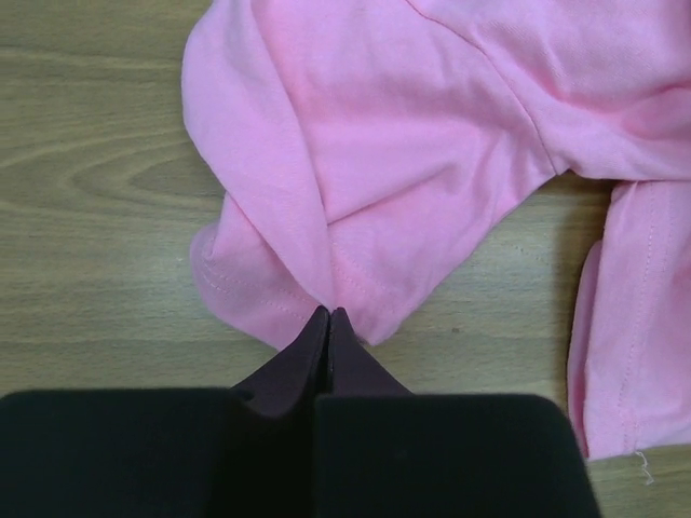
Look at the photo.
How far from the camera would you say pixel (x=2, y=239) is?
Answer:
16.7 cm
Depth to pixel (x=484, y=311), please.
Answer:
17.5 cm
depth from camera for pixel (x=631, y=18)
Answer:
14.2 cm
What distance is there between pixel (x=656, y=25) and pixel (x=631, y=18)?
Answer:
0.9 cm
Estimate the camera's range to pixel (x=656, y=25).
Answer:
14.1 cm
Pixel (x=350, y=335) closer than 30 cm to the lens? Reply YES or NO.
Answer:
YES
